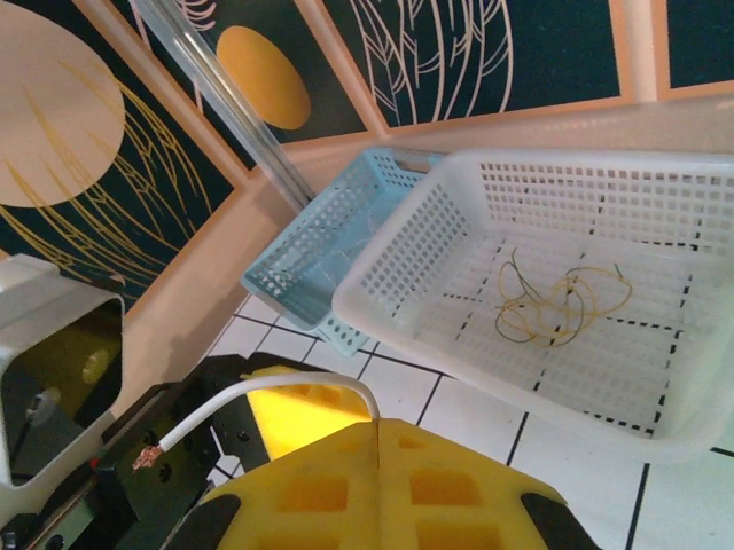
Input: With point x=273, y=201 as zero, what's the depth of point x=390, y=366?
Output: -35.1 cm
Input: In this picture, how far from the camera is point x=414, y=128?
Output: 64.0 cm
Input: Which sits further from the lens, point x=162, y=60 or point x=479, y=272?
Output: point x=162, y=60
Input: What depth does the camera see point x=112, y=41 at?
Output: 64.8 cm
